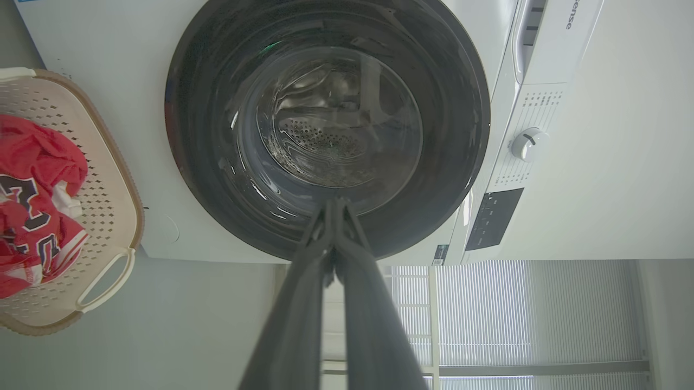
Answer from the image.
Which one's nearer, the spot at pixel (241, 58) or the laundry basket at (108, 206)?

The spot at pixel (241, 58).

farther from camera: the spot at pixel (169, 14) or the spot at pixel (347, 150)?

The spot at pixel (347, 150).

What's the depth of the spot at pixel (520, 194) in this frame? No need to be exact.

529 mm.

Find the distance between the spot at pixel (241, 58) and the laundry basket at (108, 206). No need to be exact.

356 mm.

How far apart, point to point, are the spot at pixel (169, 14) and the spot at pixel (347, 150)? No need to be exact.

334 mm.

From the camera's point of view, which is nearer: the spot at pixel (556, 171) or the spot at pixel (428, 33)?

The spot at pixel (428, 33).

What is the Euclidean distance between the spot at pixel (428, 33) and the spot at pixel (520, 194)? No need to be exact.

375 mm.

